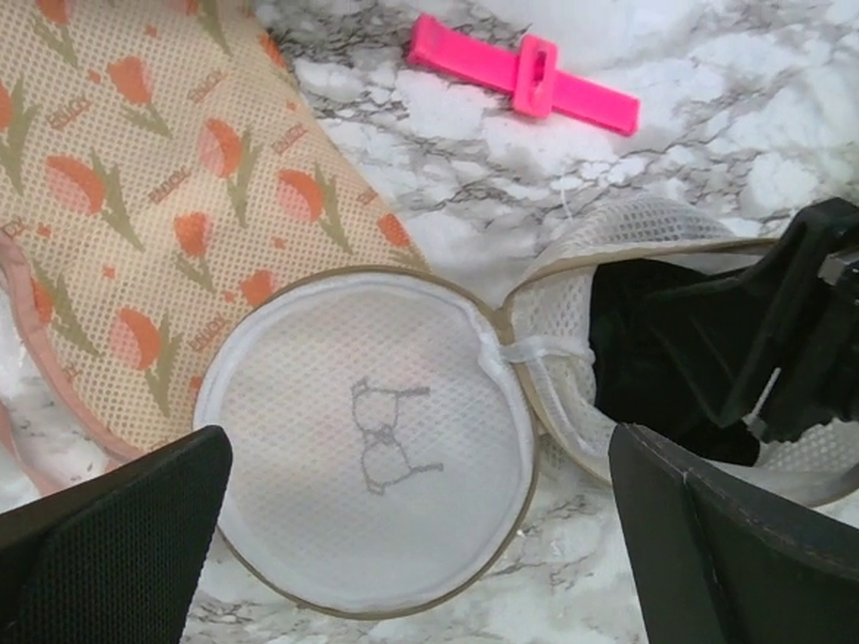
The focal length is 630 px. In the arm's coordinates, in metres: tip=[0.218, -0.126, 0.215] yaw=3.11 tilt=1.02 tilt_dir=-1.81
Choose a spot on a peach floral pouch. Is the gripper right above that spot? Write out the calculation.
Peach floral pouch: at (117, 190)
Spot straight below the gripper: (325, 433)
Offset right in the image ~ -0.097 m
Offset up in the image ~ 0.114 m
Image right, in the arm's axes = (cos(yaw), sin(yaw)) = (cos(3.11), sin(3.11)) = (-1.000, 0.032)
Image up, in the arm's axes = (-sin(yaw), cos(yaw)) = (-0.032, -1.000)
Move = offset right * image right + offset up * image up = -0.097 * (-1.000, 0.032) + 0.114 * (-0.032, -1.000) = (0.093, -0.117) m
New position = tip + move = (0.218, -0.126) + (0.093, -0.117) = (0.311, -0.243) m
Distance to move = sqrt(0.093**2 + (-0.117)**2) = 0.149 m
Lined up (within 0.02 m)? 0.149 >= 0.02, so no
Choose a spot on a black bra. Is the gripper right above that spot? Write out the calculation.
Black bra: at (621, 314)
Spot straight below the gripper: (325, 433)
Offset right in the image ~ 0.146 m
Offset up in the image ~ 0.061 m
Image right, in the arm's axes = (cos(yaw), sin(yaw)) = (cos(3.11), sin(3.11)) = (-1.000, 0.032)
Image up, in the arm's axes = (-sin(yaw), cos(yaw)) = (-0.032, -1.000)
Move = offset right * image right + offset up * image up = 0.146 * (-1.000, 0.032) + 0.061 * (-0.032, -1.000) = (-0.148, -0.056) m
New position = tip + move = (0.218, -0.126) + (-0.148, -0.056) = (0.070, -0.182) m
Distance to move = sqrt((-0.148)**2 + (-0.056)**2) = 0.158 m
Lined up (within 0.02 m)? 0.158 >= 0.02, so no
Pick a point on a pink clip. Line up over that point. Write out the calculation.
Pink clip: at (526, 73)
Spot straight below the gripper: (325, 433)
Offset right in the image ~ 0.122 m
Offset up in the image ~ 0.219 m
Image right, in the arm's axes = (cos(yaw), sin(yaw)) = (cos(3.11), sin(3.11)) = (-1.000, 0.032)
Image up, in the arm's axes = (-sin(yaw), cos(yaw)) = (-0.032, -1.000)
Move = offset right * image right + offset up * image up = 0.122 * (-1.000, 0.032) + 0.219 * (-0.032, -1.000) = (-0.129, -0.215) m
New position = tip + move = (0.218, -0.126) + (-0.129, -0.215) = (0.089, -0.341) m
Distance to move = sqrt((-0.129)**2 + (-0.215)**2) = 0.251 m
Lined up before the move (within 0.02 m)? 0.251 >= 0.02, so no
